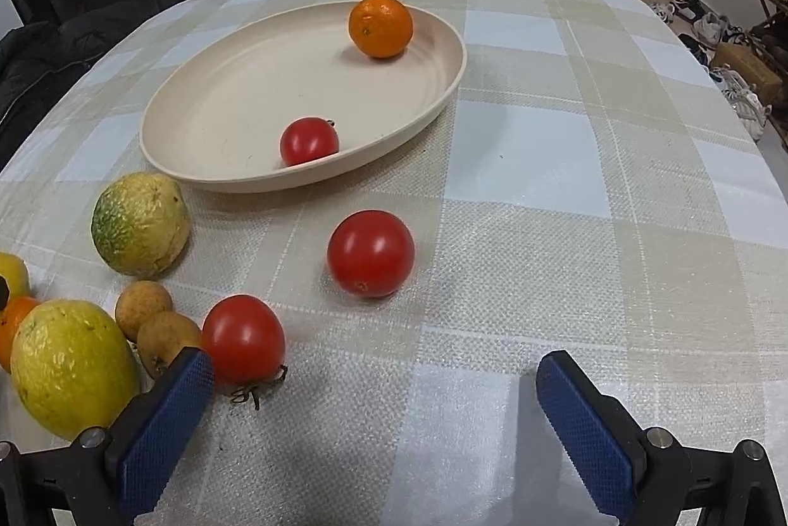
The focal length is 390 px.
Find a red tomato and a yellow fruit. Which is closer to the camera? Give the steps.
Red tomato: at (371, 251), depth ≈ 12.4 cm
Yellow fruit: at (72, 365), depth ≈ 8.9 cm
Compare the depths: 8.9 < 12.4
Closer: yellow fruit
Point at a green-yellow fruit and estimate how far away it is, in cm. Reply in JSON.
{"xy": [142, 217], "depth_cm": 13.4}
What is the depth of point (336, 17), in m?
0.261
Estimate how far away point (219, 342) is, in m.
0.113
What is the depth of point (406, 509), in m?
0.098
